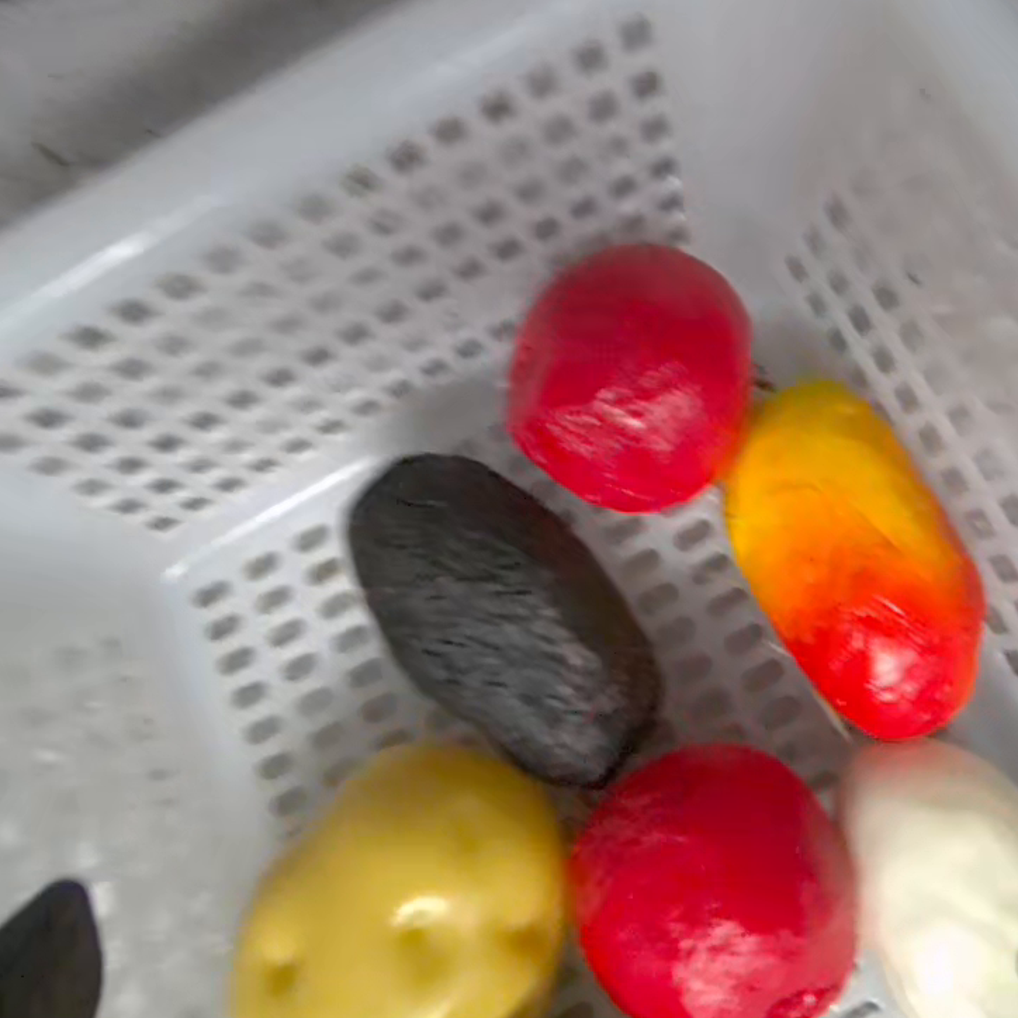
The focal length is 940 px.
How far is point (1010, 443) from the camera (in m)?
0.197
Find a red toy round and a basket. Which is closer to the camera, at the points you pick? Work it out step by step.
Red toy round: pixel (714, 903), depth: about 18.4 cm
Basket: pixel (30, 657), depth: about 22.1 cm
Compare the depths: 18.4 < 22.1
Closer: red toy round
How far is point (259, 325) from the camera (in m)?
0.212
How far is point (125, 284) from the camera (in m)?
0.186
